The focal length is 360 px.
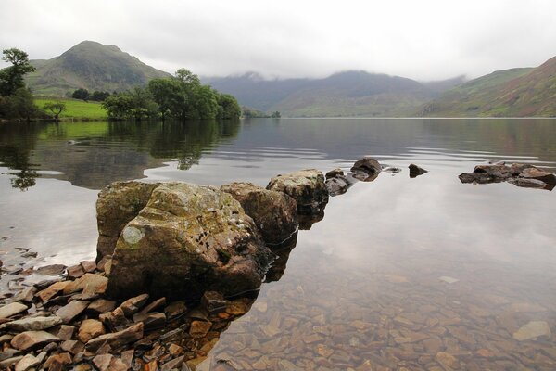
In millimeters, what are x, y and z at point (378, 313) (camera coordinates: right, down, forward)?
(2928, 3738, 10539)

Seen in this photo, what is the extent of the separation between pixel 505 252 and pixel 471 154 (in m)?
43.5

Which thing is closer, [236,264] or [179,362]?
[179,362]

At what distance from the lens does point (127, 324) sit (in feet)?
31.9

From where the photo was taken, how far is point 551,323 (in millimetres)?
10039

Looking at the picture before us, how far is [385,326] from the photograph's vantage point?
9.88m

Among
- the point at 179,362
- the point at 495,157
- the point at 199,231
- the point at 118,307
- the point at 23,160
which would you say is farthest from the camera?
the point at 495,157

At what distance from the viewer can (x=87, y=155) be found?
143ft

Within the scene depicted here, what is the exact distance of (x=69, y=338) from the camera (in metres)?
9.00

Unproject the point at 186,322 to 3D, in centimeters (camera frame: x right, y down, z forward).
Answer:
(-259, 387, 1025)

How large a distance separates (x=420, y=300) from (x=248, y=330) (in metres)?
5.41

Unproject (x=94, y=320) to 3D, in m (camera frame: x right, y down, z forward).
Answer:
(-4.91, 3.62, 9.71)

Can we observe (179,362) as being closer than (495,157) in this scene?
Yes

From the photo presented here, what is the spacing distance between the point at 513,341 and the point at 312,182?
15876mm

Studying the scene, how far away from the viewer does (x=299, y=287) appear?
1235cm

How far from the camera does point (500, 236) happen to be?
1794 cm

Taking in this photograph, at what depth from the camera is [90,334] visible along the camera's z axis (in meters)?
9.20

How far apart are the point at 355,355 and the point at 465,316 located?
388 cm

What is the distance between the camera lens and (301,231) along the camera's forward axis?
62.7ft

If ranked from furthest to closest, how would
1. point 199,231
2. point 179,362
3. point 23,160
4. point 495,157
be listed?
point 495,157 > point 23,160 > point 199,231 > point 179,362

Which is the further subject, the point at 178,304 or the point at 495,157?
the point at 495,157

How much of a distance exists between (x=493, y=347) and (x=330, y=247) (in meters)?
8.08

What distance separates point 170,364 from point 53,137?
74.4 m
